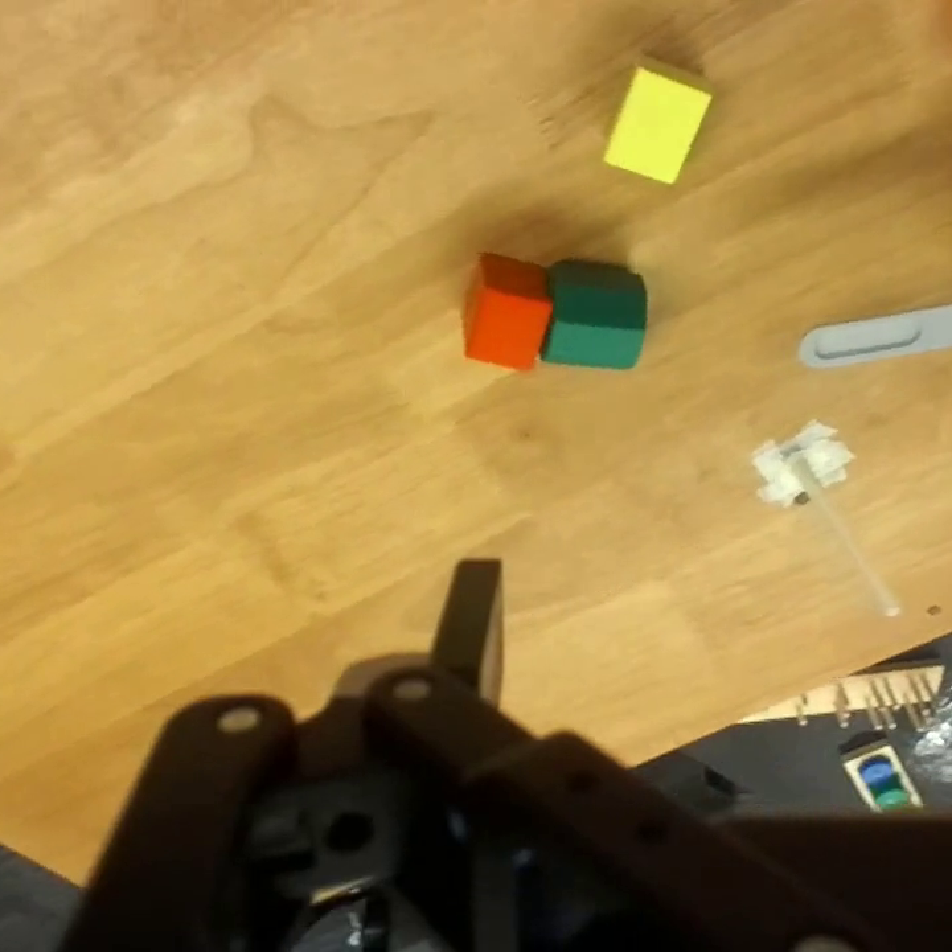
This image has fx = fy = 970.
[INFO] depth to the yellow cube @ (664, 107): 13 inches
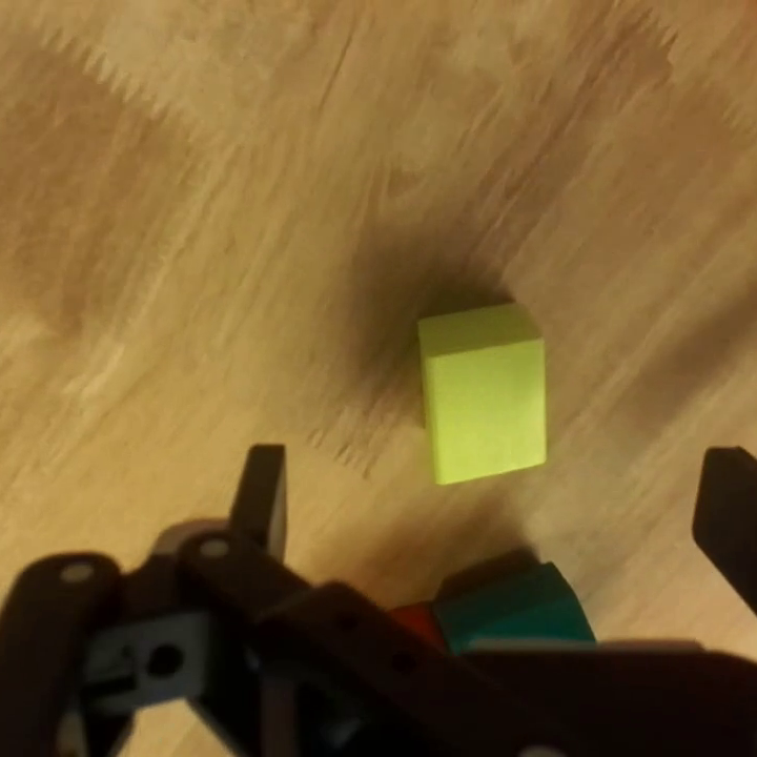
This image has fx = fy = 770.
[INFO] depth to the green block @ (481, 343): 7 inches
